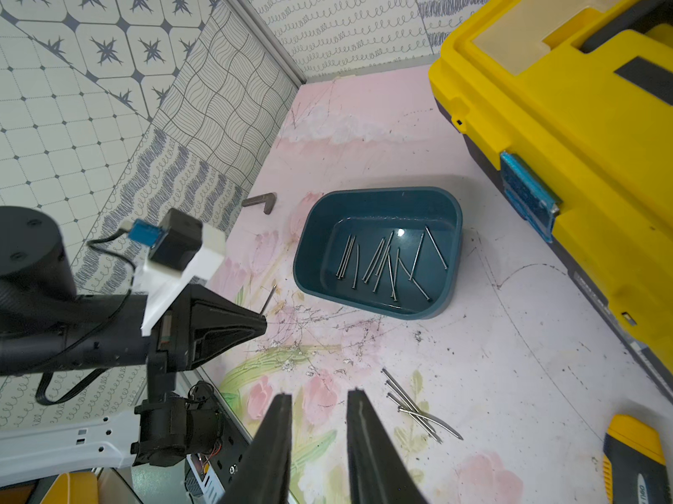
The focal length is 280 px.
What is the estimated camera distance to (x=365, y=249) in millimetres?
473

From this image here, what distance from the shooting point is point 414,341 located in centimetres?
38.7

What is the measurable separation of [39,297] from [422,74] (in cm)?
61.3

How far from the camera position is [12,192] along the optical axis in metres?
0.445

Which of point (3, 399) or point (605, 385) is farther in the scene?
point (3, 399)

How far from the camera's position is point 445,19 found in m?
0.486

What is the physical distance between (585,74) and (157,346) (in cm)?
36.8

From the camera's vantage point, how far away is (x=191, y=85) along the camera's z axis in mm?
608

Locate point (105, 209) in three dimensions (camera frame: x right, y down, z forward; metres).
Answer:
(-0.478, -0.082, 0.547)

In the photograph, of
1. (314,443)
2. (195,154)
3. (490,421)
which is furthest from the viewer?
(195,154)

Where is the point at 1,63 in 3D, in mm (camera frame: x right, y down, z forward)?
(-531, -278, 401)

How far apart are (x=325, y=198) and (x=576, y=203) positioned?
332 millimetres

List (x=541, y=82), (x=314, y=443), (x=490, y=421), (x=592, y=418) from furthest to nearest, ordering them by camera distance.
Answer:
(x=314, y=443) > (x=490, y=421) > (x=592, y=418) > (x=541, y=82)

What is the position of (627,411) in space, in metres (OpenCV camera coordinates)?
(0.256, 0.132, 0.273)

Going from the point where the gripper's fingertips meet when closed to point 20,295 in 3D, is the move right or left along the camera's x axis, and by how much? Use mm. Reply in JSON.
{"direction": "left", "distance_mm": 190}

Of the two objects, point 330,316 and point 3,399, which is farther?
point 3,399

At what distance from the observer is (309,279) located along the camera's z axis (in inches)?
18.78

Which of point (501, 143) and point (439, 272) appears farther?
point (439, 272)

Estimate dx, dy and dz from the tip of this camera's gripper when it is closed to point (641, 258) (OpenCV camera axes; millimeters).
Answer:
(173, -45, 72)

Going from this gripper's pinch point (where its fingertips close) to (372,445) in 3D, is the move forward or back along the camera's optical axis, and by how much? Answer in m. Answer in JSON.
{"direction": "back", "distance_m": 0.024}

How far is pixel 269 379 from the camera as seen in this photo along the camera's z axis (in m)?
0.495

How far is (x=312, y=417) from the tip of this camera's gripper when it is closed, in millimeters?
383

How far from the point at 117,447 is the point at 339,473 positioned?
1.008 ft

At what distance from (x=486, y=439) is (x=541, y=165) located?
0.265 meters

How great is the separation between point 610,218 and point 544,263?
0.607 ft

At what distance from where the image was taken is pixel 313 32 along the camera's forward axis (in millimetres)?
636

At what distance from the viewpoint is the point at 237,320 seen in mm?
270
